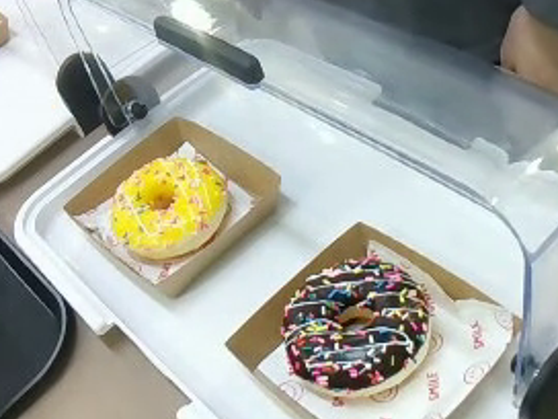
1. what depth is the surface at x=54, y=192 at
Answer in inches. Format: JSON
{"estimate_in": 25.0}
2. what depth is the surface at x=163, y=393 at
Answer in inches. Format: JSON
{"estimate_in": 19.3}
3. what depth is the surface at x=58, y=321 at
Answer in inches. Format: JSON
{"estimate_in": 22.0}
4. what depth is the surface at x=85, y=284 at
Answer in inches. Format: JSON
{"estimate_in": 22.2}
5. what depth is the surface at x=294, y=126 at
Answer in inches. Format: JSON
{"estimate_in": 24.9}
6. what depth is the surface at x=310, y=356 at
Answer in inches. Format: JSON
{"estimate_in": 17.7}
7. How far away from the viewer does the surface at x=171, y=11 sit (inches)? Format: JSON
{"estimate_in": 17.3}
